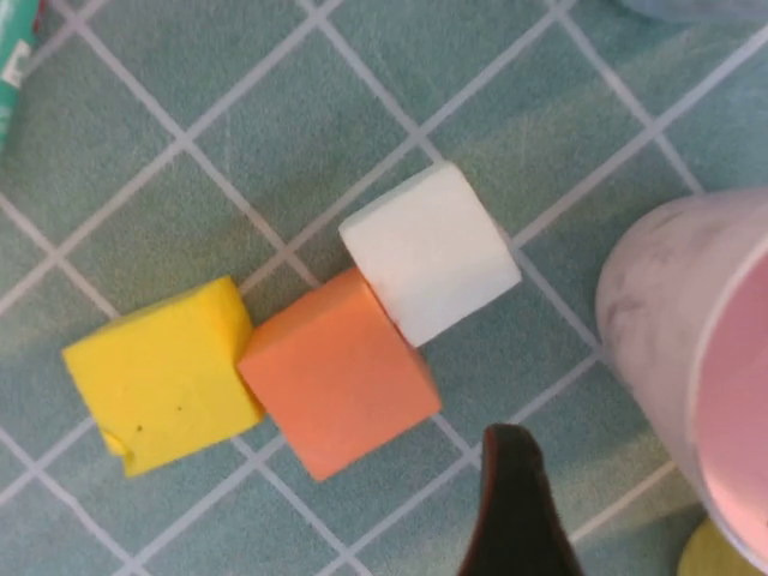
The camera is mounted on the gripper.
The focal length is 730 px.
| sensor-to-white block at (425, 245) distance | 17.1 cm |
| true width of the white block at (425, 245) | 3.2 cm |
